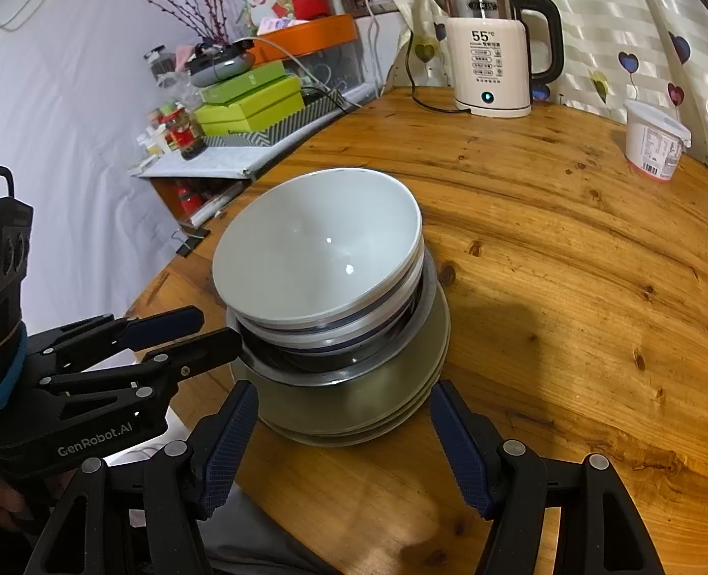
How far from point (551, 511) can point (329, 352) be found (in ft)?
0.527

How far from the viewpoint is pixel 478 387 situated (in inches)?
7.14

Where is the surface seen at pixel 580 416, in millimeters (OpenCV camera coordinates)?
(145, 79, 147)

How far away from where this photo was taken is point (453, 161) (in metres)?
0.354

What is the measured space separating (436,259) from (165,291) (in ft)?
1.005

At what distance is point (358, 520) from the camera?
0.473 ft

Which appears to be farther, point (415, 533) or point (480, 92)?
point (480, 92)

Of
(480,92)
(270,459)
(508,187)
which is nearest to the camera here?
(270,459)

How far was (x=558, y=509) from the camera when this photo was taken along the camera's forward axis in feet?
0.383

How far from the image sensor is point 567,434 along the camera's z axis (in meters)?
0.143

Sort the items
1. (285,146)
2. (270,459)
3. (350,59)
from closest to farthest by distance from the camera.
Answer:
(270,459) → (285,146) → (350,59)

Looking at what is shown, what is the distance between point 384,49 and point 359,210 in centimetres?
72.9

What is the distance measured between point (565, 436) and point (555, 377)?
0.041m

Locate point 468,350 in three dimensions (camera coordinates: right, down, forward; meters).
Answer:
(0.078, 0.042, 0.200)

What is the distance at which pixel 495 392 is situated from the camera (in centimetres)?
17.6

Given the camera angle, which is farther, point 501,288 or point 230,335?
point 501,288

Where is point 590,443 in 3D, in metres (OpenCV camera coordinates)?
(0.148, 0.093, 0.134)

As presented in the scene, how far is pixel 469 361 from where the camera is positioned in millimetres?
194

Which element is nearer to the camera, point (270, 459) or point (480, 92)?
point (270, 459)

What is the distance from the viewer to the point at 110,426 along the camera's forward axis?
0.076m

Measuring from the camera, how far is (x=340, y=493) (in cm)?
15.8

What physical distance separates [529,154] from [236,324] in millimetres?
394

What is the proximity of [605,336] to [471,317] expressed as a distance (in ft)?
0.360
